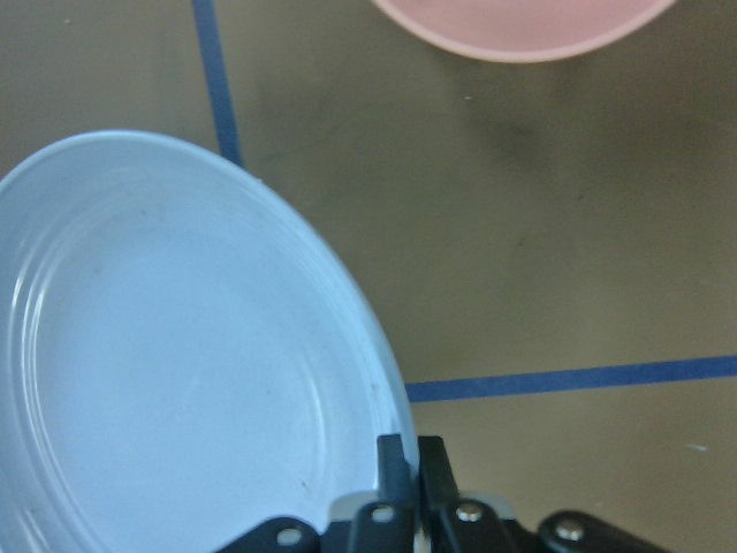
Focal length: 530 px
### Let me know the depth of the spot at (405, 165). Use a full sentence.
In this image, the depth of the spot at (405, 165) is roughly 24.0cm.

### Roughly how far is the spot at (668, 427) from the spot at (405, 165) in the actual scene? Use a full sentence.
A straight line from the spot at (668, 427) to the spot at (405, 165) would be 17.1cm long.

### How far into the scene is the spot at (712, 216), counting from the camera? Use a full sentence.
From the lens, the spot at (712, 216) is about 22.7cm away.

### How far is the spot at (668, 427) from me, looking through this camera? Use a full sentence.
The distance from the camera to the spot at (668, 427) is 24.5cm.

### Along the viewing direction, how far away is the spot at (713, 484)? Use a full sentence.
The spot at (713, 484) appears at a camera distance of 24.7cm.

